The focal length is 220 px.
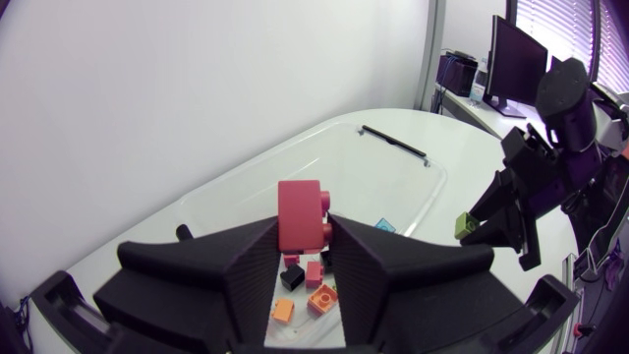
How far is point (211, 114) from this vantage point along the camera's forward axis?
0.449 m

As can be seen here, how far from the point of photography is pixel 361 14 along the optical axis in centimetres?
64.9

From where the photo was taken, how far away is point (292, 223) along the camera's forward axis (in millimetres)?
93

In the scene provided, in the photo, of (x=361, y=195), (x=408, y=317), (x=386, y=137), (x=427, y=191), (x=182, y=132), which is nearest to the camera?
(x=408, y=317)

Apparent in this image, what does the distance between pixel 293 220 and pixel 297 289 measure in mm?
262

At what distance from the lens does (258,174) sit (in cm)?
26.7

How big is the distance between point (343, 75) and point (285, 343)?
2.461 ft

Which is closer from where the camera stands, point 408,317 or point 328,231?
point 408,317

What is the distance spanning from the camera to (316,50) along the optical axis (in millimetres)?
589

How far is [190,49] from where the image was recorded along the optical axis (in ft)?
1.147

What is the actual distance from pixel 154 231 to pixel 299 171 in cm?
33.6

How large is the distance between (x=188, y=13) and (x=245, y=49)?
160mm

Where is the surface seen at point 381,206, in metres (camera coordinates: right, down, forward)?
(0.124, 0.074, 0.341)

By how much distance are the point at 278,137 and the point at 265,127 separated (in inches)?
2.39

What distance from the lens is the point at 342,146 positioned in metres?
0.354

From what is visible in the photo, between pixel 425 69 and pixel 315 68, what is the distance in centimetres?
48.0

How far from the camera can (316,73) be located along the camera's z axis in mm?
630

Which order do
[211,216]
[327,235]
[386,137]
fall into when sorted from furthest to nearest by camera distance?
[386,137] > [211,216] > [327,235]

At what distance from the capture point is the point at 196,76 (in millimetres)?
384

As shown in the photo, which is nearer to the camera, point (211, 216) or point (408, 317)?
point (408, 317)

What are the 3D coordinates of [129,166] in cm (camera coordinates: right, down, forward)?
(-34.8, 1.2, 34.0)

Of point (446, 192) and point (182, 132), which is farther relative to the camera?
point (446, 192)

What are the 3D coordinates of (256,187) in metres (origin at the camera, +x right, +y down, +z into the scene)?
(-0.060, 0.033, 0.268)
